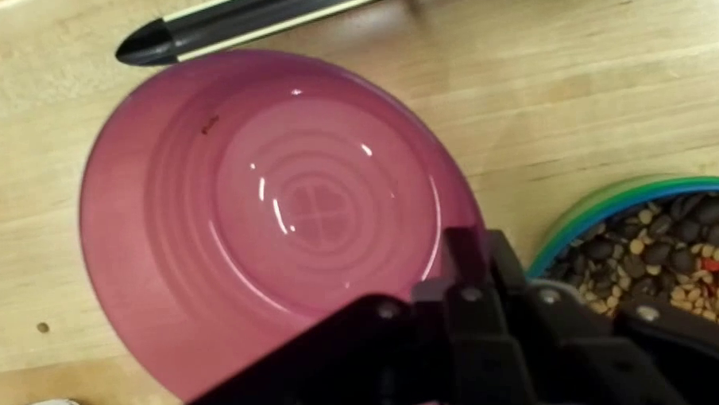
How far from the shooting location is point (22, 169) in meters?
0.289

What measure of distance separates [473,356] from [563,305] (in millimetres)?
35

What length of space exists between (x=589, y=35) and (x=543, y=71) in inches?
0.83

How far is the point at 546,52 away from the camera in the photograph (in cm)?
22.6

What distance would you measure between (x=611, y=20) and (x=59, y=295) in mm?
292

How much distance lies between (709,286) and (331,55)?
0.561 feet

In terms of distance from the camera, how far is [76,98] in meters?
0.271

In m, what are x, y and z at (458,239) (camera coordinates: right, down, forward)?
(0.027, 0.010, 0.159)

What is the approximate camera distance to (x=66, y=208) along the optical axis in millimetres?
291

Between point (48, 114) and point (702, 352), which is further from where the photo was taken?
point (48, 114)

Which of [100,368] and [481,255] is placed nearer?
[481,255]

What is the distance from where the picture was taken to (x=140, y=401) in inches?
12.65

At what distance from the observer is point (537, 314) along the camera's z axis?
0.391 feet

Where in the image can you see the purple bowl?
(310, 198)

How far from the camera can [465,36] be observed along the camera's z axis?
23.0 cm

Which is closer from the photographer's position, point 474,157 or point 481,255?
point 481,255

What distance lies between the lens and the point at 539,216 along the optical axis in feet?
0.811

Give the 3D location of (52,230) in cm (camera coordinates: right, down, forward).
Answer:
(-15.4, 1.4, 29.6)
